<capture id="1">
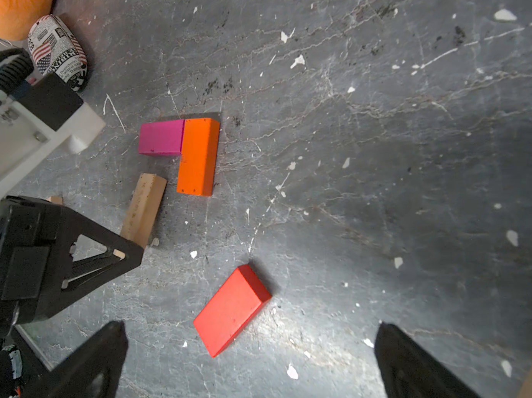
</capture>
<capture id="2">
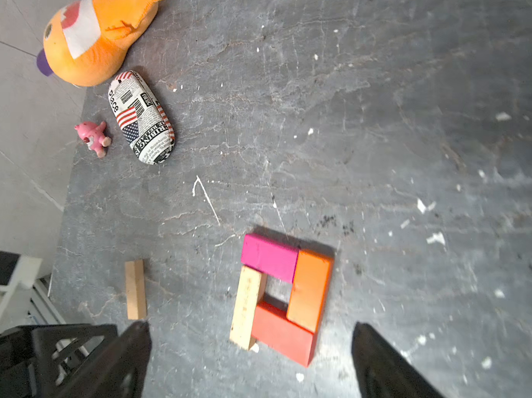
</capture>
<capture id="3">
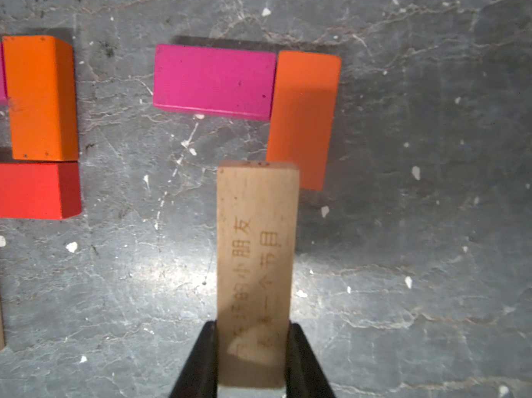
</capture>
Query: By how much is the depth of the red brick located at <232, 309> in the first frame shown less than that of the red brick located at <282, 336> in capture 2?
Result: 5.6 centimetres.
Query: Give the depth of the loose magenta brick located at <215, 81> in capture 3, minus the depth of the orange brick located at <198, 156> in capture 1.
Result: -8.5 centimetres.
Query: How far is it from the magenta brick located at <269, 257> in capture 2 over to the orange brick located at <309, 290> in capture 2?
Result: 4.7 centimetres.
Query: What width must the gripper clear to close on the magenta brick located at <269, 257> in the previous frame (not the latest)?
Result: 3.2 centimetres.
